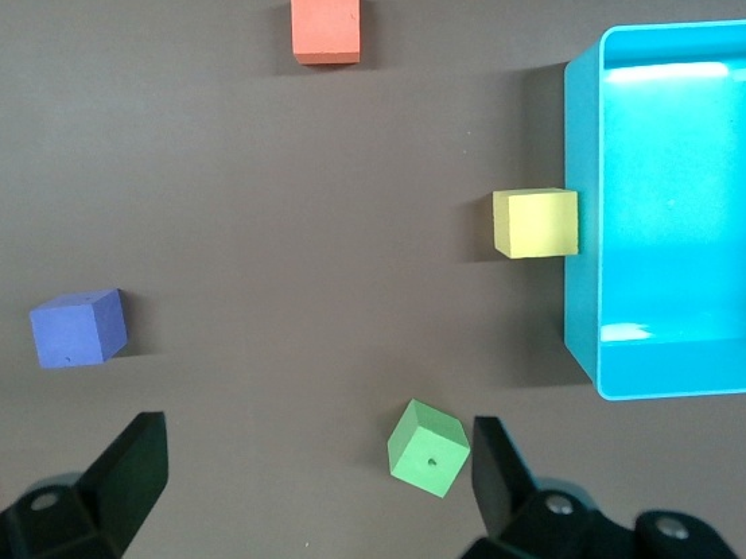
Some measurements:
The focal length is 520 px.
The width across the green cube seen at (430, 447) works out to 8.3 cm.
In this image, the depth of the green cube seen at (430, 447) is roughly 51.7 cm.
